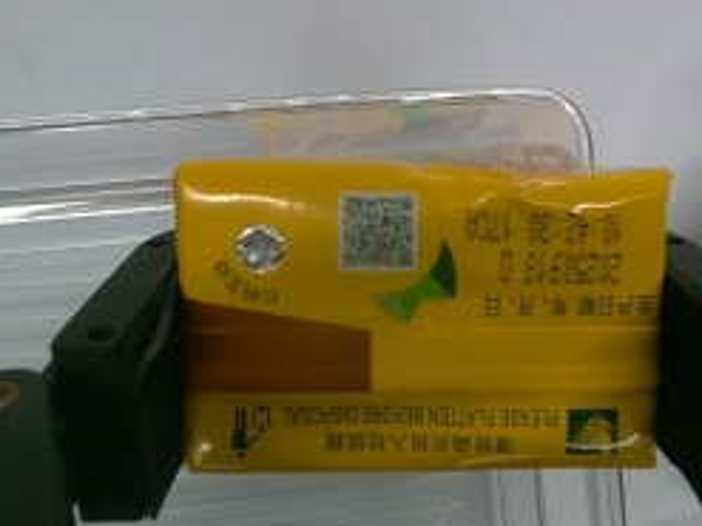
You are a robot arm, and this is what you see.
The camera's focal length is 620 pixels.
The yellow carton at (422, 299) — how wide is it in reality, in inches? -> 1.6 inches
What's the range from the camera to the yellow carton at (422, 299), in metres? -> 0.079 metres
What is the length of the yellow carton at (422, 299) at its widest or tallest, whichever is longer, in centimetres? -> 6.2 centimetres
